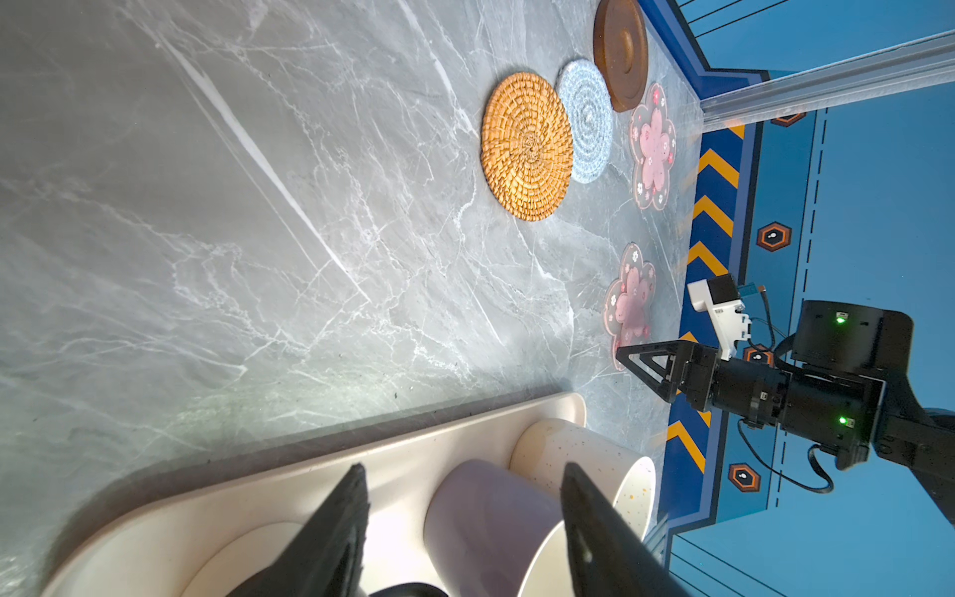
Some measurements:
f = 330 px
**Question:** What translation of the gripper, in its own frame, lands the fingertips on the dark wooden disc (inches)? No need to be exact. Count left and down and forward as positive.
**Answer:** (-7, -5, 15)

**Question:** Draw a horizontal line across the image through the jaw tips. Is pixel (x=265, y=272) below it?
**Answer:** no

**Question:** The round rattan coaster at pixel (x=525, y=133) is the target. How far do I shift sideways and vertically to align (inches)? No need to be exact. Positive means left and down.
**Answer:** (-2, -3)

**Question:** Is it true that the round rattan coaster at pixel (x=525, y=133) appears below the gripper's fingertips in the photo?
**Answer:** no

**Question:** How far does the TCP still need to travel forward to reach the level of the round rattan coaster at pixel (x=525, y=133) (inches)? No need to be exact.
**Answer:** 9

